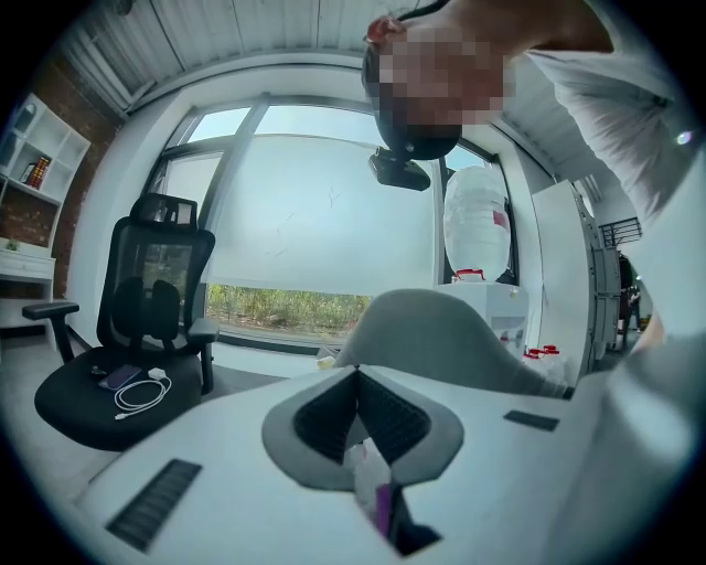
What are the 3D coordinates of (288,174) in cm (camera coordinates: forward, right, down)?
(103.1, -46.2, -77.6)

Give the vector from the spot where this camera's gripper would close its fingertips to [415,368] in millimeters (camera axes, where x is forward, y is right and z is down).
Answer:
(157, 104, 100)

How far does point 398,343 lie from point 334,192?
109.9cm

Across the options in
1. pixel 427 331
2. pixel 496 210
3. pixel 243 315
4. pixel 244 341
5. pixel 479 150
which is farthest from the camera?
pixel 479 150

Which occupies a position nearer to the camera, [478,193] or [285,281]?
[478,193]

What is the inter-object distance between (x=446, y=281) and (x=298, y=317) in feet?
3.379

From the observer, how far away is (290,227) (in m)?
1.020

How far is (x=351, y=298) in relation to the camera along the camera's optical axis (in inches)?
42.13

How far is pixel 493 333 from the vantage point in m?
0.278

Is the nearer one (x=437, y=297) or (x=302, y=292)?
(x=437, y=297)

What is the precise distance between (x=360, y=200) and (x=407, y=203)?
0.359 m

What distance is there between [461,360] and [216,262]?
135.0cm

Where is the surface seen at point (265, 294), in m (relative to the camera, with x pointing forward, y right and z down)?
(1.000, -0.565, 0.076)

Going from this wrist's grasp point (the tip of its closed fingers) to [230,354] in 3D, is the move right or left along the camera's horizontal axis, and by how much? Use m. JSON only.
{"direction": "left", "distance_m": 0.647}

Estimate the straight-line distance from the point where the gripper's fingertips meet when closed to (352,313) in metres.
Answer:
0.972

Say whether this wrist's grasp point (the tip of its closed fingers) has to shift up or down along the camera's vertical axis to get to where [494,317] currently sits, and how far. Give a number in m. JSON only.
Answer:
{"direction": "down", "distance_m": 0.052}

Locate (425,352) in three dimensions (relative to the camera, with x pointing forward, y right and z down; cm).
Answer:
(27.7, 13.3, 12.9)

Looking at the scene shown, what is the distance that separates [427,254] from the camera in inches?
44.77

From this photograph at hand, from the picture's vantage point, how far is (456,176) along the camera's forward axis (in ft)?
1.803

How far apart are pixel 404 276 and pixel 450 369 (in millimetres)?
880

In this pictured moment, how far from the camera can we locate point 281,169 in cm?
102.7

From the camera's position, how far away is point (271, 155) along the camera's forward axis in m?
1.019

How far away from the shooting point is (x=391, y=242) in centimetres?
110.4

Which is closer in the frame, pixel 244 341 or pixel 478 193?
pixel 478 193

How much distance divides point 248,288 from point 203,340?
73.6 cm

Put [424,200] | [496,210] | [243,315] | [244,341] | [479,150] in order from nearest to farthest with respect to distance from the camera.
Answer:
1. [496,210]
2. [244,341]
3. [243,315]
4. [424,200]
5. [479,150]

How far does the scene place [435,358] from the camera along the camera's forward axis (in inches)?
10.82
